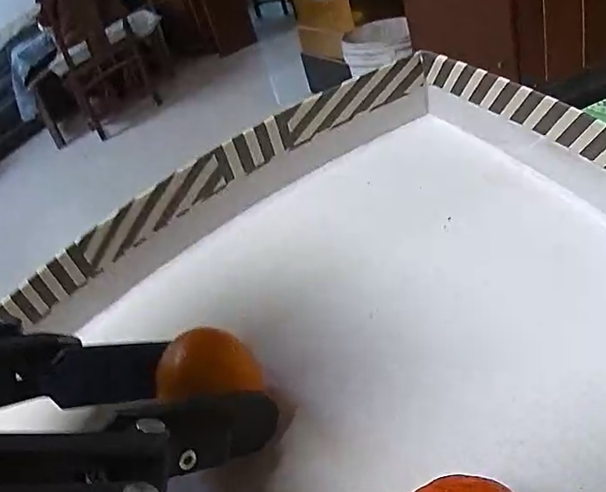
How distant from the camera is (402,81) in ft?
0.817

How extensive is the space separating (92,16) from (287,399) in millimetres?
3118

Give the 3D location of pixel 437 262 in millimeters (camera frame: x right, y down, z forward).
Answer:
(48, 6, 191)

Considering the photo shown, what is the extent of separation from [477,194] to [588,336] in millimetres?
82

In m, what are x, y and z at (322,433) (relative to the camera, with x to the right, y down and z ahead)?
(0.005, 0.055, 0.154)

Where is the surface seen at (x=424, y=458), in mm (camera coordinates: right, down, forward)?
(33, 58, 137)

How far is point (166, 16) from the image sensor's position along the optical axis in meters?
3.526

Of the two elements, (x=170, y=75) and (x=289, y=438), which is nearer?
(x=289, y=438)

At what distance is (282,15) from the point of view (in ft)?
13.001

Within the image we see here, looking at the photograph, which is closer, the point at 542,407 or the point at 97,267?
the point at 542,407

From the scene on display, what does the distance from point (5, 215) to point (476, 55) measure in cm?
257.7

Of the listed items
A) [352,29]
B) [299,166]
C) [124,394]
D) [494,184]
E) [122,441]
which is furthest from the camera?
[352,29]

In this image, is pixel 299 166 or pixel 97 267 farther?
pixel 299 166

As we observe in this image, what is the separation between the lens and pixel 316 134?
0.797 feet

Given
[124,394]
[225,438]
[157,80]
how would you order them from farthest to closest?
[157,80] > [124,394] > [225,438]

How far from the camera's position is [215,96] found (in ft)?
9.302

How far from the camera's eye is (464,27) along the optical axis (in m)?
1.353

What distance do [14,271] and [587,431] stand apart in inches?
96.68

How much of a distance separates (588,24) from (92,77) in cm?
261.8

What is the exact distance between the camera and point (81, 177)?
8.710 feet

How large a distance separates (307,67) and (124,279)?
2271 millimetres

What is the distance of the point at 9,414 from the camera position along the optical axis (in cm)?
20.1

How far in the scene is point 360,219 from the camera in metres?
0.220
